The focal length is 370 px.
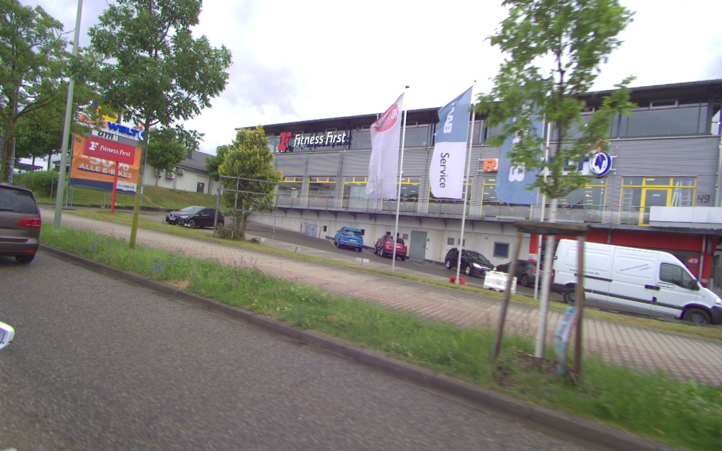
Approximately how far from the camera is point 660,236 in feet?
69.5

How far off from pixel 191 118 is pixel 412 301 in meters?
7.70

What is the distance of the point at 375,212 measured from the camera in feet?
97.2

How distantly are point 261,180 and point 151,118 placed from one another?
982 cm

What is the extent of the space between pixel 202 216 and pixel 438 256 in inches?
667

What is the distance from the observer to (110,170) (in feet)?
98.2

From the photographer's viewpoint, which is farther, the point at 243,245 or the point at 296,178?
the point at 296,178

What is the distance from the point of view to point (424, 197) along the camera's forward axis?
29.0m

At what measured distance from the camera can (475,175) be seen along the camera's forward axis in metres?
27.1

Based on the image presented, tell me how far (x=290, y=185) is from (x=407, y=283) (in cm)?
3070

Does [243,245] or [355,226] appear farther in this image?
[355,226]

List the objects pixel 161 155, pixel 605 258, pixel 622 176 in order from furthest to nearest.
pixel 161 155, pixel 622 176, pixel 605 258

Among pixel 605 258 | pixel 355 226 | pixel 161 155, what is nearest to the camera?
pixel 605 258

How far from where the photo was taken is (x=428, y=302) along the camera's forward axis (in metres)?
8.55

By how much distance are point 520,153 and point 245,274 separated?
18.0 ft

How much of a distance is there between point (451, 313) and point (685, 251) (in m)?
20.9

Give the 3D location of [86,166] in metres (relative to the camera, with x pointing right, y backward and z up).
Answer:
(-21.15, -28.44, 5.12)

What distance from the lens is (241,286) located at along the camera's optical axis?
22.1 ft

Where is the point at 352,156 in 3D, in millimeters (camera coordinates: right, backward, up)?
(-856, -32941, 6806)

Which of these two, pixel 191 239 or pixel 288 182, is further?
pixel 288 182

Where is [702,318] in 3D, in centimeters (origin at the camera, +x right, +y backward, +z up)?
(1119, -1223, -263)

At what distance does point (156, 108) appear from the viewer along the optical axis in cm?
906

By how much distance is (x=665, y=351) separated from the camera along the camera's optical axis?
6.57 m
